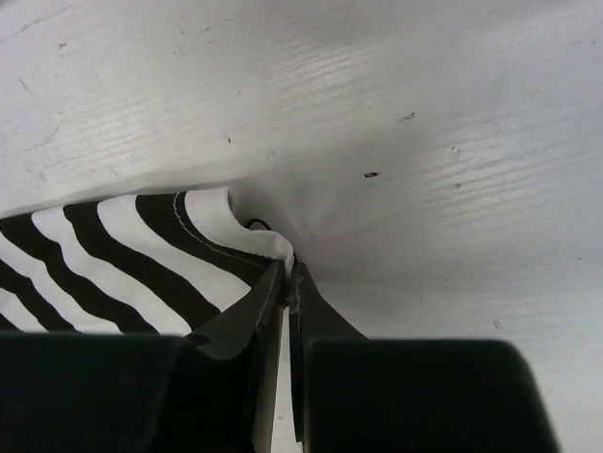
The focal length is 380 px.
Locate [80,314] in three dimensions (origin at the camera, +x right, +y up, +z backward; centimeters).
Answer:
(-10.7, -4.3, -18.2)

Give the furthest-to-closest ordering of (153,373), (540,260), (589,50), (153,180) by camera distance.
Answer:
(153,180) → (540,260) → (589,50) → (153,373)

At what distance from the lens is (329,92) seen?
4.69 inches

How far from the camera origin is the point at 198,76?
0.418ft

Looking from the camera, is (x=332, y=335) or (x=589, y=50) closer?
(x=332, y=335)

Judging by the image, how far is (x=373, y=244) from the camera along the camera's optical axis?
0.137 meters

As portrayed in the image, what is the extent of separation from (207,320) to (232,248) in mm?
40

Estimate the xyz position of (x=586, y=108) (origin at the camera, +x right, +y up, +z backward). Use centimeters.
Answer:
(8.0, 3.3, -10.4)

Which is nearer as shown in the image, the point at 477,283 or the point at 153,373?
the point at 153,373

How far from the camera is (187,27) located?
12.1 centimetres

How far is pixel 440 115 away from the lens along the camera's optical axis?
114mm

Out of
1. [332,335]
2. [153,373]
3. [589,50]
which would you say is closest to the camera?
[153,373]

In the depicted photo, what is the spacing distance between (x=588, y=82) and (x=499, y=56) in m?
0.025

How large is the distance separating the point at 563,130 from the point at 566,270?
4.7 centimetres

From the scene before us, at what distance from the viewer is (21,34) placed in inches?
5.38

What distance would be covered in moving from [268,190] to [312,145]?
24mm

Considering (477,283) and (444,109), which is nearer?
(444,109)

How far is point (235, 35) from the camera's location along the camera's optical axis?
119mm

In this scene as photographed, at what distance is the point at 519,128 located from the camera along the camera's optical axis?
0.110 metres

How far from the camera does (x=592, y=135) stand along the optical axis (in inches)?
4.19

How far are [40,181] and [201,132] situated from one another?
8.3cm

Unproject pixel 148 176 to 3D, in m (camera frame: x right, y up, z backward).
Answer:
(-0.060, 0.020, -0.148)

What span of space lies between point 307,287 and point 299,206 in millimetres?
36
